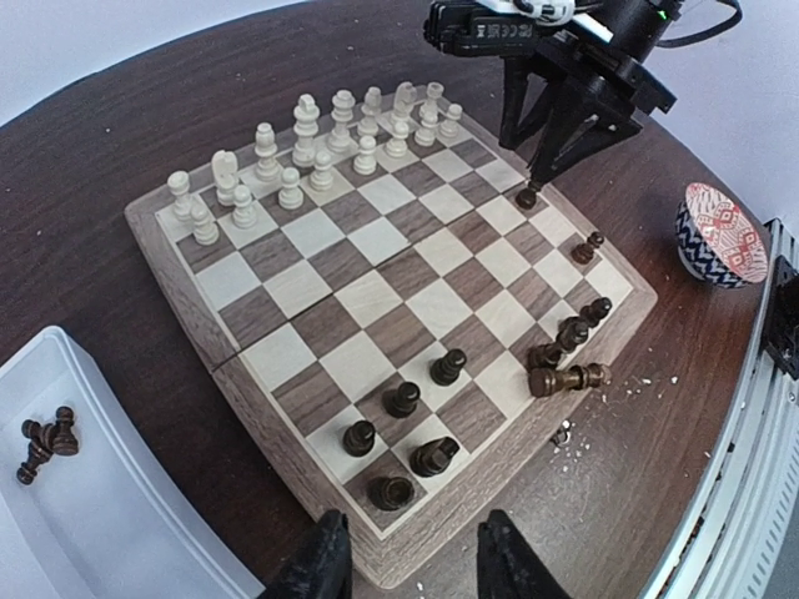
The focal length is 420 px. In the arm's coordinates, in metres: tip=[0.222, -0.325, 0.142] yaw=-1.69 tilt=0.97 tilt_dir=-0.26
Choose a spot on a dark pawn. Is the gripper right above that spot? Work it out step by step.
Dark pawn: pixel (445, 371)
Going straight down, the gripper lands at: (372, 532)
Error right in the picture ~ 0.033 m
Error up in the picture ~ 0.080 m
Picture right, in the arm's axes = (cos(yaw), sin(yaw)) = (cos(-1.69), sin(-1.69)) = (-0.119, -0.993)
Picture up, in the arm's axes = (-sin(yaw), cos(yaw)) = (0.993, -0.119)
Move = error right * picture right + error up * picture up = 0.033 * (-0.119, -0.993) + 0.080 * (0.993, -0.119) = (0.076, -0.042) m
New position = tip + move = (0.222, -0.325) + (0.076, -0.042) = (0.298, -0.367) m
Distance to move = sqrt(0.076**2 + (-0.042)**2) = 0.087 m
Lined up (within 0.02 m)? 0.087 >= 0.02, so no
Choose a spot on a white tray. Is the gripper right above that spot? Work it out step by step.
White tray: pixel (101, 527)
Going straight down, the gripper lands at: (372, 532)
Error right in the picture ~ -0.150 m
Error up in the picture ~ -0.019 m
Picture right, in the arm's axes = (cos(yaw), sin(yaw)) = (cos(-1.69), sin(-1.69)) = (-0.119, -0.993)
Picture up, in the arm's axes = (-sin(yaw), cos(yaw)) = (0.993, -0.119)
Move = error right * picture right + error up * picture up = -0.150 * (-0.119, -0.993) + (-0.019) * (0.993, -0.119) = (-0.001, 0.151) m
New position = tip + move = (0.222, -0.325) + (-0.001, 0.151) = (0.221, -0.174) m
Distance to move = sqrt((-0.001)**2 + 0.151**2) = 0.151 m
Lined up (within 0.02 m)? 0.151 >= 0.02, so no
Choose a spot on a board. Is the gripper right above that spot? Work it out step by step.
Board: pixel (315, 308)
Going straight down, the gripper lands at: (372, 532)
Error right in the picture ~ -0.037 m
Error up in the picture ~ 0.117 m
Picture right, in the arm's axes = (cos(yaw), sin(yaw)) = (cos(-1.69), sin(-1.69)) = (-0.119, -0.993)
Picture up, in the arm's axes = (-sin(yaw), cos(yaw)) = (0.993, -0.119)
Move = error right * picture right + error up * picture up = -0.037 * (-0.119, -0.993) + 0.117 * (0.993, -0.119) = (0.121, 0.023) m
New position = tip + move = (0.222, -0.325) + (0.121, 0.023) = (0.343, -0.302) m
Distance to move = sqrt(0.121**2 + 0.023**2) = 0.123 m
Lined up (within 0.02 m)? 0.123 >= 0.02, so no
